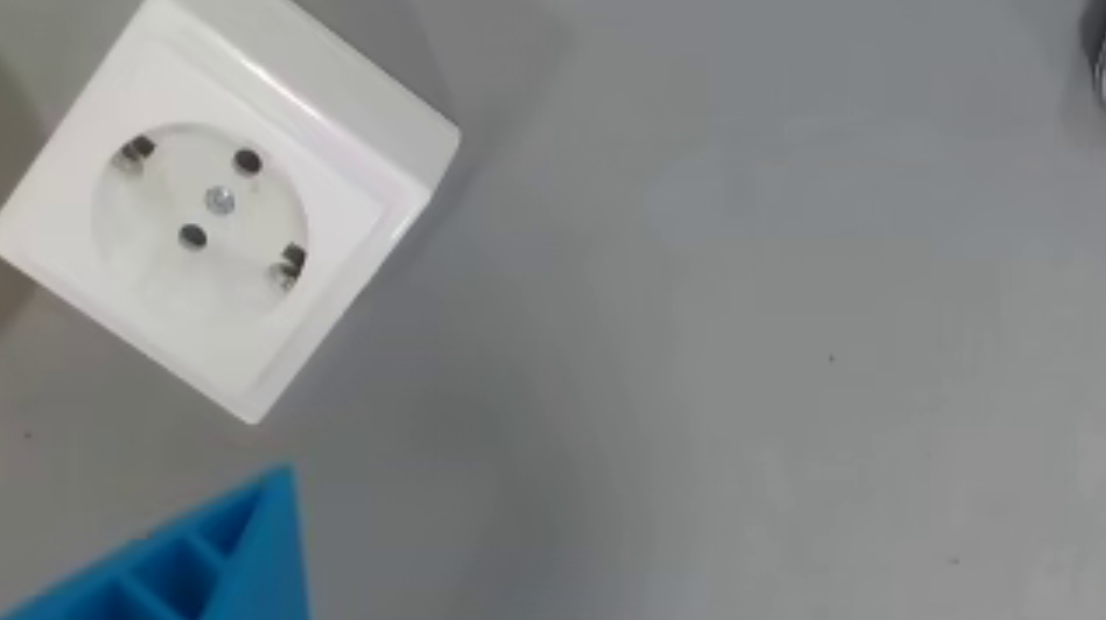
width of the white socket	6.1 centimetres
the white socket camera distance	40.8 centimetres
